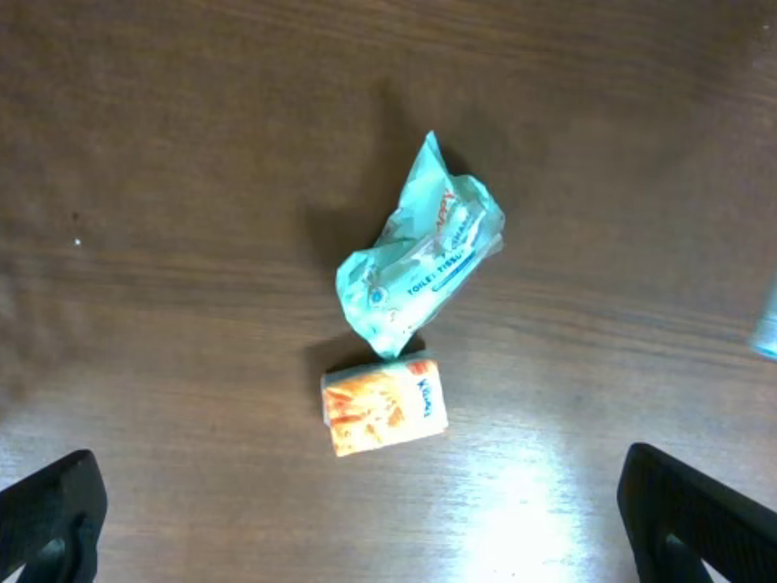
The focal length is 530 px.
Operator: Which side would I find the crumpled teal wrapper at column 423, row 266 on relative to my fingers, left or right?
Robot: Right.
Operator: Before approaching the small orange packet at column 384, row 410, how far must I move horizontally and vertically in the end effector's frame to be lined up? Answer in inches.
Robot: Right by 0.5 in, down by 5.5 in.
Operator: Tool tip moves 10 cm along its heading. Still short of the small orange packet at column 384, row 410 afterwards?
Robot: Yes.
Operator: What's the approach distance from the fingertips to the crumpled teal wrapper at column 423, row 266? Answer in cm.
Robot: 20.0 cm.
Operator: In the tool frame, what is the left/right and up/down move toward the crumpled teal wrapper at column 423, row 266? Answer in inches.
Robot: Right by 1.3 in, down by 1.7 in.
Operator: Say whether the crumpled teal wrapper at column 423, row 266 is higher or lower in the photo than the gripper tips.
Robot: Higher.
